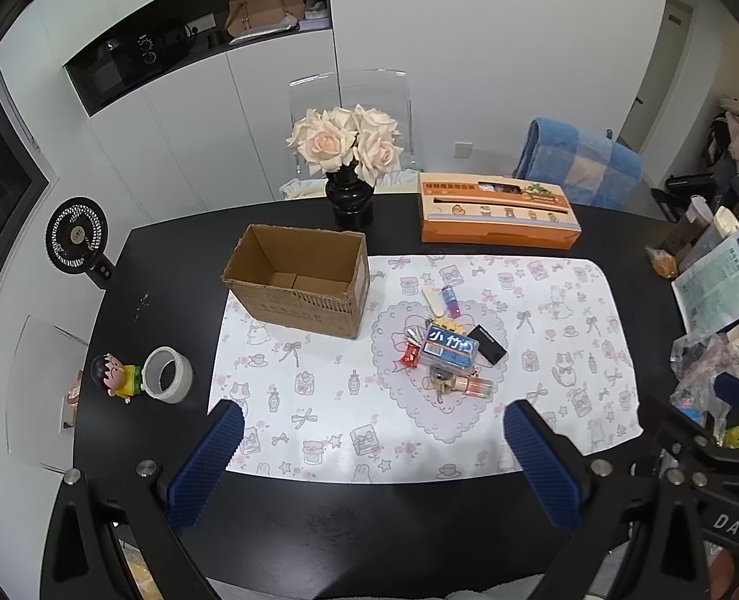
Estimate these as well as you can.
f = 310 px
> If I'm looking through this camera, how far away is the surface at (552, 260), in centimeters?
56.3
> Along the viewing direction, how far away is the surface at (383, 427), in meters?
0.434
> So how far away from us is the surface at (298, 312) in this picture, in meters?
0.455
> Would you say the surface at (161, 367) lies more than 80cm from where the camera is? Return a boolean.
False
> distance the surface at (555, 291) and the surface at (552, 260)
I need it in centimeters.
7.5
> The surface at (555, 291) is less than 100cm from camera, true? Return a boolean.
True
